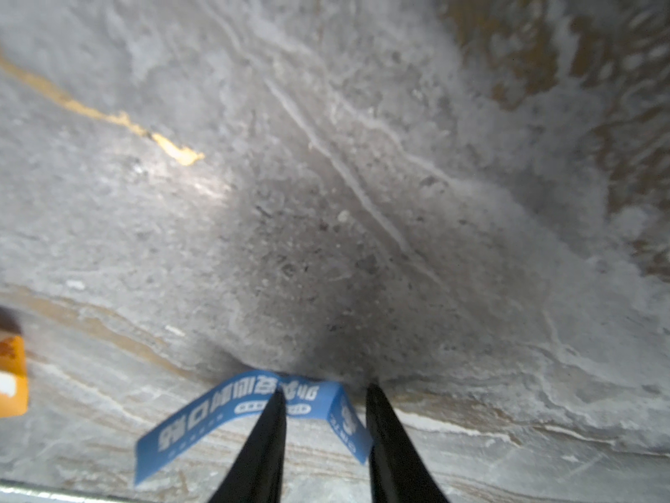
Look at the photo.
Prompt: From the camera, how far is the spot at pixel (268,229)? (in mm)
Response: 61 mm

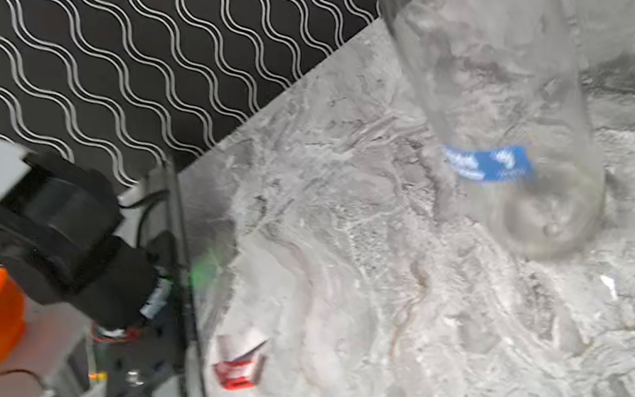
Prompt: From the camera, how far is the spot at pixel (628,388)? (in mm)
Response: 200 mm

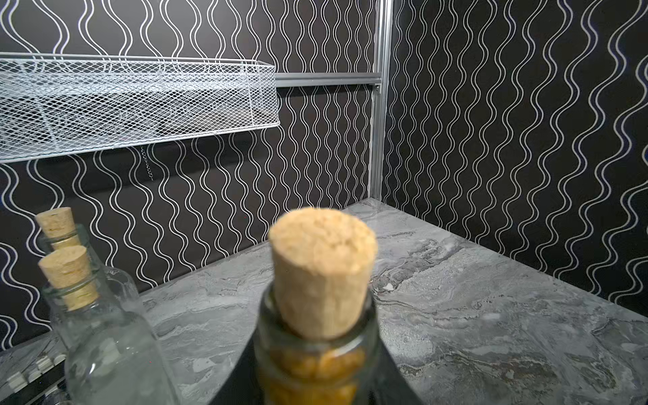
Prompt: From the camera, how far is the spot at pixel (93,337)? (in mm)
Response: 166 mm

